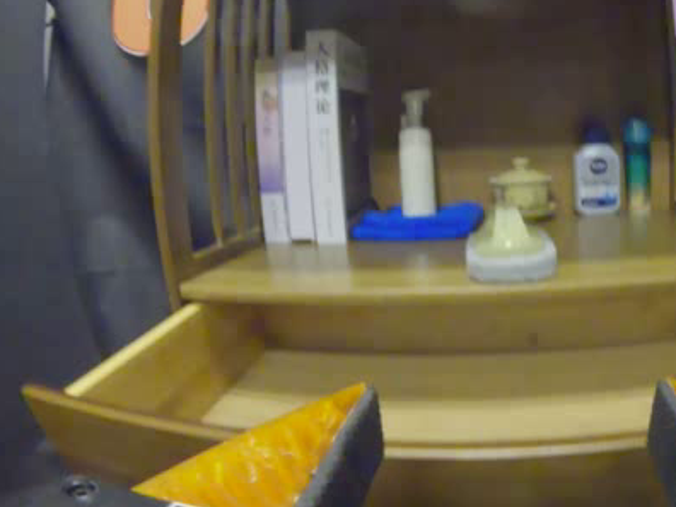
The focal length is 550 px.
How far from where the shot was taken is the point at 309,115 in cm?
60.2

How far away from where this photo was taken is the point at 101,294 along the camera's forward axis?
120.5 cm

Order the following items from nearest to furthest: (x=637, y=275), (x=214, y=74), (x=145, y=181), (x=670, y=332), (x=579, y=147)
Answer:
(x=637, y=275) → (x=670, y=332) → (x=214, y=74) → (x=579, y=147) → (x=145, y=181)

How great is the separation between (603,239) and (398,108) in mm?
352

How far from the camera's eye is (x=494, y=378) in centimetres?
46.6

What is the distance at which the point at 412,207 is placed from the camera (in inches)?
27.38

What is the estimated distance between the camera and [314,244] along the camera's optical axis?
626mm

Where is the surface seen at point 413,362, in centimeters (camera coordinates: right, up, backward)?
(6.8, -12.1, -51.9)

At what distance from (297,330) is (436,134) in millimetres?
356

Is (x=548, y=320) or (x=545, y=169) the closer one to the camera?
(x=548, y=320)

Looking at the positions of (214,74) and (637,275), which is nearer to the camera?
(637,275)

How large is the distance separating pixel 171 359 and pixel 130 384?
0.199 feet

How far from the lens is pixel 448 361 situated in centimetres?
51.3

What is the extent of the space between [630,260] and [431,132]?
0.374 m

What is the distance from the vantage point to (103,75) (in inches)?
43.12

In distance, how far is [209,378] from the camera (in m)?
0.474

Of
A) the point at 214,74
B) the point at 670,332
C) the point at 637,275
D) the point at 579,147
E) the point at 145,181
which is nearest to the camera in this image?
the point at 637,275

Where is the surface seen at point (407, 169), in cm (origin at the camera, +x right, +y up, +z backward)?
(8.7, 12.2, -69.2)

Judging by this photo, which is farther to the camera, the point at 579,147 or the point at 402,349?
the point at 579,147

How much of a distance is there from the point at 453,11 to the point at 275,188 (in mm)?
363

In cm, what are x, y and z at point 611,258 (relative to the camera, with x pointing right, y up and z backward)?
(23.7, -0.9, -44.0)

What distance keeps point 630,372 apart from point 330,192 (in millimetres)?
381

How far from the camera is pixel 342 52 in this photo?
601 mm
